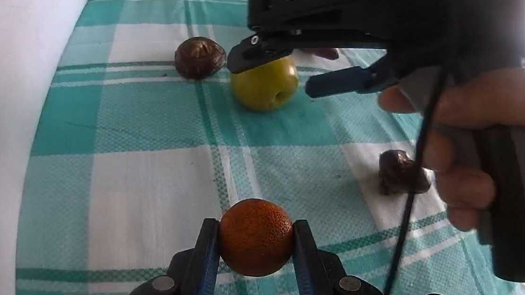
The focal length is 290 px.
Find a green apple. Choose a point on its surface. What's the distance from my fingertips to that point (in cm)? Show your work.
Where the fingertips would meet: at (252, 228), depth: about 13.1 cm
Green apple: at (266, 87), depth: about 19.9 cm
Ahead = object depth - fingertip depth = 19.9 - 13.1 = 6.8 cm
Right of the fingertips: about 0.9 cm
Down from the fingertips: about -7.9 cm
Straight-line distance = sqrt(ahead^2 + right^2 + down^2) = sqrt(6.8^2 + 0.9^2 + (-7.9)^2) = 10.5 cm
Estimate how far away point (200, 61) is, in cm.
22.1
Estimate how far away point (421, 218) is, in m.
0.19
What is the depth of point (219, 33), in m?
0.29
